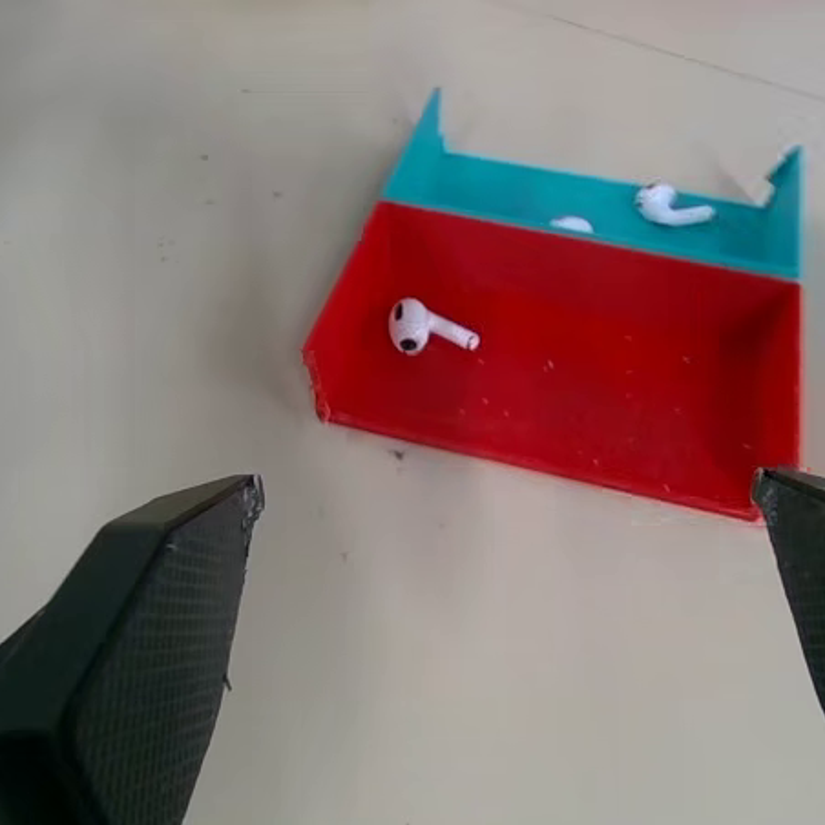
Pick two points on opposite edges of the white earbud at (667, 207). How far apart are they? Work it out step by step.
Physical size ≈ 2.9 cm
Edges: (638, 192), (699, 224)
Apparent size = √((699 - 638)² + (224 - 192)²) = 69 px
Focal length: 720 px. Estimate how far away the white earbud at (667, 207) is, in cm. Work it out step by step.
Distance from the camera = focal length × physical size / apparent size = 720 × 2.9 / 69 = 30.3 cm
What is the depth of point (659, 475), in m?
0.240
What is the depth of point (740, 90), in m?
0.354
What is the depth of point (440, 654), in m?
0.205
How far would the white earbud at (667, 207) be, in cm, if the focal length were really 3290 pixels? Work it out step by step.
Distance from the camera = focal length × physical size / apparent size = 3290 × 2.9 / 69 = 138.3 cm
